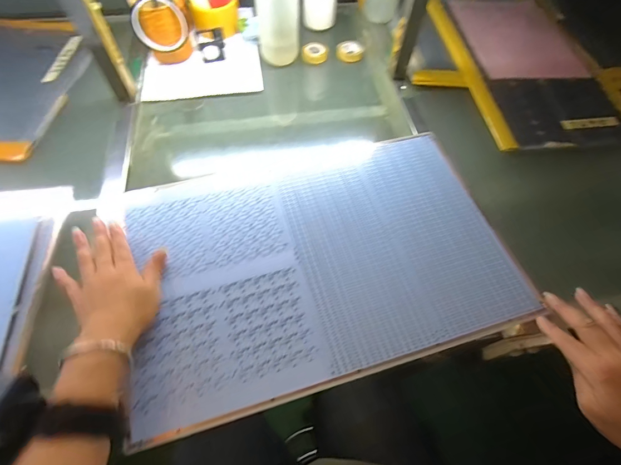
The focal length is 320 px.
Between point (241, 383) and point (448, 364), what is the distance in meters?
0.596

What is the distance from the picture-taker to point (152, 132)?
548 mm

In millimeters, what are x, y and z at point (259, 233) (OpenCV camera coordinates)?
(-72, 2, 456)

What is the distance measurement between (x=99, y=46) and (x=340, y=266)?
488mm

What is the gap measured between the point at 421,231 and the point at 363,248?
91 mm

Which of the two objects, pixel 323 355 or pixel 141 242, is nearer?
pixel 323 355

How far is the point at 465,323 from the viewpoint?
1.326ft

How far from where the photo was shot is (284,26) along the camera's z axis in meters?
0.589

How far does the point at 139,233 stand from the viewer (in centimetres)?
45.0

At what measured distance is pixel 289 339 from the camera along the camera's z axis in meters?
0.387

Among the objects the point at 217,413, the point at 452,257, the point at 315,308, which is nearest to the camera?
the point at 217,413

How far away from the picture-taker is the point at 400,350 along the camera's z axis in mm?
386

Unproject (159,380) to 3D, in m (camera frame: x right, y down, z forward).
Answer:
(-0.169, 0.165, 0.362)

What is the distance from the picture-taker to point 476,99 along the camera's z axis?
610mm

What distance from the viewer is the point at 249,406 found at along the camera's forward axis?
35.4 centimetres

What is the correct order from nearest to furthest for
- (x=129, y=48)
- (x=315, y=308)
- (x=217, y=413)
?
1. (x=217, y=413)
2. (x=315, y=308)
3. (x=129, y=48)

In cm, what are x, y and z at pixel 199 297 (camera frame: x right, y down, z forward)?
(-14.0, 8.3, 41.1)

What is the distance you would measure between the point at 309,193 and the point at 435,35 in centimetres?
52.4

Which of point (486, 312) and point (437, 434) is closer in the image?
point (486, 312)

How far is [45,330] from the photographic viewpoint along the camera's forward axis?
0.398 m

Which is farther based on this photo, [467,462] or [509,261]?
[467,462]

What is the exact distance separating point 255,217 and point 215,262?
3.37 inches

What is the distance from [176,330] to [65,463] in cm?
14.9
